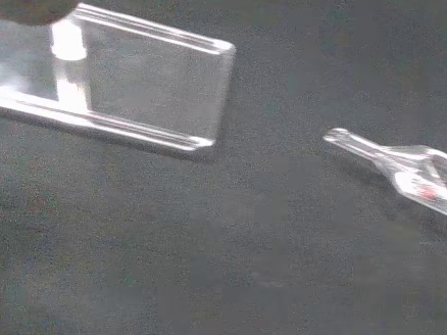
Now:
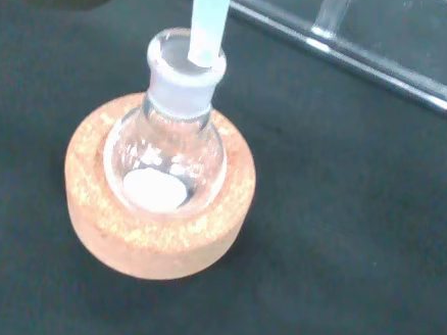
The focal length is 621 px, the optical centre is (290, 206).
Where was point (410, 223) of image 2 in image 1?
[153, 268]
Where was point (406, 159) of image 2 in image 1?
[148, 208]
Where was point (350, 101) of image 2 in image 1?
[88, 163]
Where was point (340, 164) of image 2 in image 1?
[78, 227]
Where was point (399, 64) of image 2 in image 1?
[137, 118]
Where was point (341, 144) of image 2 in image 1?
[78, 207]
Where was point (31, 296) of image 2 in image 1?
out of view
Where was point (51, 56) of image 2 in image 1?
out of view
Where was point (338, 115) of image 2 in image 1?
[74, 180]
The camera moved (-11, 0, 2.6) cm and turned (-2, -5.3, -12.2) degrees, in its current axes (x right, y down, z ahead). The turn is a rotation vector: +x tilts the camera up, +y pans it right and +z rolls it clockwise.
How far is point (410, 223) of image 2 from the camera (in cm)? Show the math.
Match in image 1: (153, 268)
Lens distortion: small
Without the rotation = (153, 268) rotated by (2, 5.3, 12.2) degrees = (205, 222)
Parallax in x = 205 - 410 = -205 px
Pixels from centre = 205 - 290 = -85 px
Depth = (focal length × move right - pixels from centre × move ahead) / parallax = (621 × (-11) - (-85) × 2.6) / (-205) = (-6831 - (-221)) / (-205) = -6610 / (-205) = 32.2 cm
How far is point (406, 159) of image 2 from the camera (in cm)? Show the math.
Match in image 1: (148, 208)
Lens distortion: small
Without the rotation = (148, 208) rotated by (2, 5.3, 12.2) degrees = (212, 163)
Parallax in x = 212 - 406 = -194 px
Pixels from centre = 212 - 290 = -78 px
Depth = (focal length × move right - pixels from centre × move ahead) / parallax = (621 × (-11) - (-78) × 2.6) / (-194) = (-6831 - (-202.8)) / (-194) = -6628.2 / (-194) = 34.2 cm
